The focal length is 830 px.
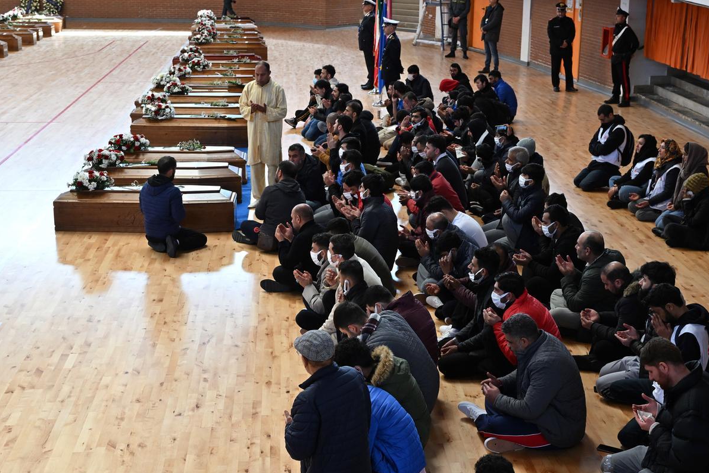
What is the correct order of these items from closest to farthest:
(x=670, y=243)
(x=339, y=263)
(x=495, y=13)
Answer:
(x=339, y=263)
(x=670, y=243)
(x=495, y=13)

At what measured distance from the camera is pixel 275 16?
28712 millimetres

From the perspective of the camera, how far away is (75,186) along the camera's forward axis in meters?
8.83

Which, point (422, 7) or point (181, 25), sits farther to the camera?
point (181, 25)

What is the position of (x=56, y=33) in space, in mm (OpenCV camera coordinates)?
(-9347, -6371, 25905)

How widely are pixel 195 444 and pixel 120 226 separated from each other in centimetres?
420

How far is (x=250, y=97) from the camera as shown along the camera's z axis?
942 cm

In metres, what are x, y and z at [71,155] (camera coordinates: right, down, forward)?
(-4.03, -1.16, 11.76)

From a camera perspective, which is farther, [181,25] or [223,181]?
[181,25]

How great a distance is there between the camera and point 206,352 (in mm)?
6192

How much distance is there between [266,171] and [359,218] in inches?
167

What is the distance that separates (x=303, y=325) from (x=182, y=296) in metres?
1.40

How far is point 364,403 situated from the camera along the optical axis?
381cm

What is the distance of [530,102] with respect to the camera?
51.0ft

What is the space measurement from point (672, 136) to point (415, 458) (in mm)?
10039

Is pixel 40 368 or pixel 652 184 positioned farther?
pixel 652 184

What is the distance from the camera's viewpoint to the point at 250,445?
5.00 meters

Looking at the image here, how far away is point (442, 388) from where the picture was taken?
5.62m

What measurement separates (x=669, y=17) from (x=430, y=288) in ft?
33.4

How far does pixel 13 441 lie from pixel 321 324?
2.29m

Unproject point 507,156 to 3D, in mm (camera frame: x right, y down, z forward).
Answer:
(1557, -815, 8405)

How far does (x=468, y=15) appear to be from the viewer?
2261 cm

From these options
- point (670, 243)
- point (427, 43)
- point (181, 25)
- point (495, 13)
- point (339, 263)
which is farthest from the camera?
point (181, 25)
